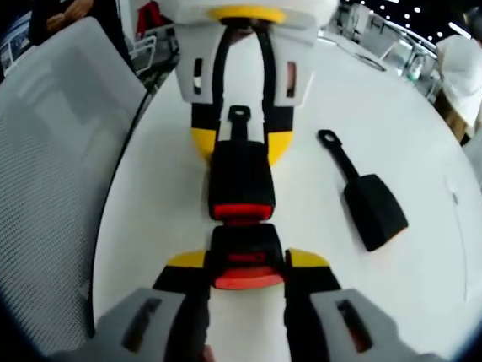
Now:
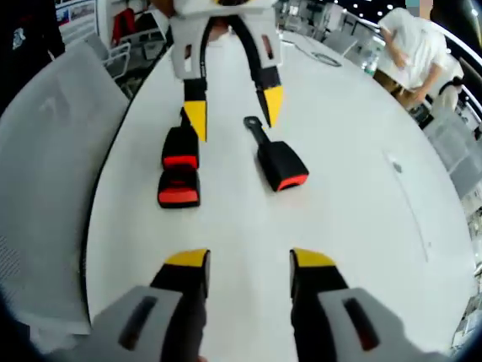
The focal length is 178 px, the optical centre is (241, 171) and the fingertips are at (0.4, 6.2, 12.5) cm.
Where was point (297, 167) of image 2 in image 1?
[398, 218]
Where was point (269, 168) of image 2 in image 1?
[366, 218]
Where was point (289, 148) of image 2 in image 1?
[384, 186]
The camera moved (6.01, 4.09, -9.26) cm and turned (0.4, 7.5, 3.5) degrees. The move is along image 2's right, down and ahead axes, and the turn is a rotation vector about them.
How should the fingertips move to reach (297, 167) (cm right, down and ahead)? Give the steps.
In image 1: (398, 218)
Lens distortion: too large to triangulate
Depth by eye ≈ 22.5 cm
Right of the camera = (x − centre x) × depth ÷ focal length = (297 − 241) × 22.5 ÷ 178 = 7.1 cm
Down from the camera = (y − centre y) × depth ÷ focal length = (167 − 171) × 22.5 ÷ 178 = -0.5 cm
From the fingertips = (right, down, depth) − fingertips = (7.1, -0.5, 22.5) − (0.4, 6.2, 12.5) = (6.7, -6.7, 10.0) cm
Would closing now pinch that exact spot? no
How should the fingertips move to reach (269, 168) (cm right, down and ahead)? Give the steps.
In image 1: (366, 218)
Lens distortion: too large to triangulate
Depth by eye ≈ 23.2 cm
Right of the camera = (x − centre x) × depth ÷ focal length = (269 − 241) × 23.2 ÷ 178 = 3.6 cm
Down from the camera = (y − centre y) × depth ÷ focal length = (168 − 171) × 23.2 ÷ 178 = -0.4 cm
From the fingertips = (right, down, depth) − fingertips = (3.6, -0.4, 23.2) − (0.4, 6.2, 12.5) = (3.2, -6.6, 10.7) cm
Would closing now pinch that exact spot? no
